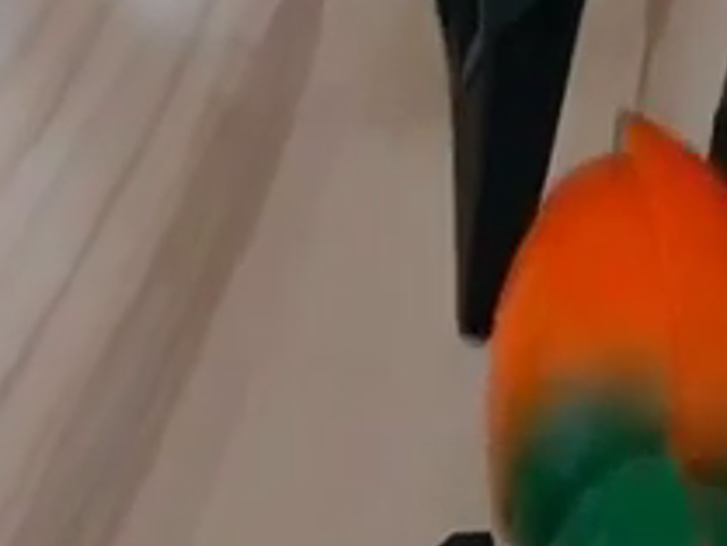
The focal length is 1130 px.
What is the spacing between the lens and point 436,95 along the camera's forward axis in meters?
0.398

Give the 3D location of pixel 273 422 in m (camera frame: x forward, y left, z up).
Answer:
(0.309, 0.023, -0.040)

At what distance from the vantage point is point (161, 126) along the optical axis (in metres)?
0.407

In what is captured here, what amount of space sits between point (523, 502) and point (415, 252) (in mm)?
235

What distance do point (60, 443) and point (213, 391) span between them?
42mm

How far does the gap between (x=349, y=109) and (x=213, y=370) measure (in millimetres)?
117

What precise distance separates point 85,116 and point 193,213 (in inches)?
2.72

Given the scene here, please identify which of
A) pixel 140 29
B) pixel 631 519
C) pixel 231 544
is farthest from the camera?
pixel 140 29

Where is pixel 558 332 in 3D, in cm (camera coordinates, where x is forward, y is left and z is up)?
(11.8, -2.1, -0.6)

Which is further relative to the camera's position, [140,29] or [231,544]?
[140,29]

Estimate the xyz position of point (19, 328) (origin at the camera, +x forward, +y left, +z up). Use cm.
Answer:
(35.0, 9.7, -1.7)

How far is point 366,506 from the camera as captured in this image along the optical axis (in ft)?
0.935

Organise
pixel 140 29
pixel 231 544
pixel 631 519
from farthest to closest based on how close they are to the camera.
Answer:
pixel 140 29, pixel 231 544, pixel 631 519

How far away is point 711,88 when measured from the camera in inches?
14.99

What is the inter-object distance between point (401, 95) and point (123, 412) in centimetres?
14.9

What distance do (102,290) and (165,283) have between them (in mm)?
18

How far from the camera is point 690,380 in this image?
0.346 ft

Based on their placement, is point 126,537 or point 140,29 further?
point 140,29

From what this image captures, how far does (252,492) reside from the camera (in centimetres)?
29.5

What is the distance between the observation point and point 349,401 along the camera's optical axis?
31.0 cm

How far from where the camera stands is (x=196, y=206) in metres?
0.376

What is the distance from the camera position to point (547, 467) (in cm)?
11.1
